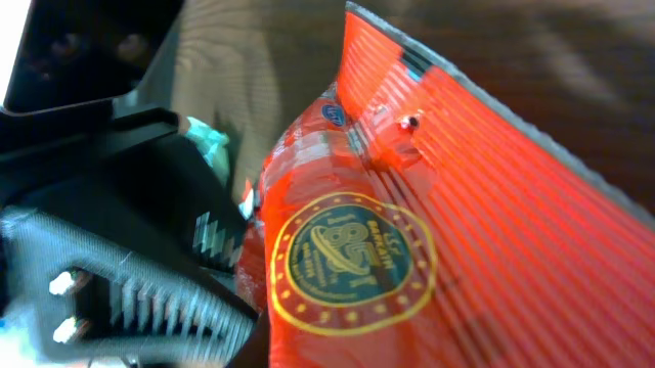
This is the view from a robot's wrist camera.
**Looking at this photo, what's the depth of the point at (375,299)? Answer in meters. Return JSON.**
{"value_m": 0.063}

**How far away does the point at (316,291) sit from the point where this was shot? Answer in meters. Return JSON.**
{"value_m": 0.066}

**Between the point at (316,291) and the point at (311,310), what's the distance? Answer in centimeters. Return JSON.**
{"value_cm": 0.4}

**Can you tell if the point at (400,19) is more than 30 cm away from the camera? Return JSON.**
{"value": false}

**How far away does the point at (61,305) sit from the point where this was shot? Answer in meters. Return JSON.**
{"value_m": 0.085}

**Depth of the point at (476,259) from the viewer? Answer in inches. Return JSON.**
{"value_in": 2.7}

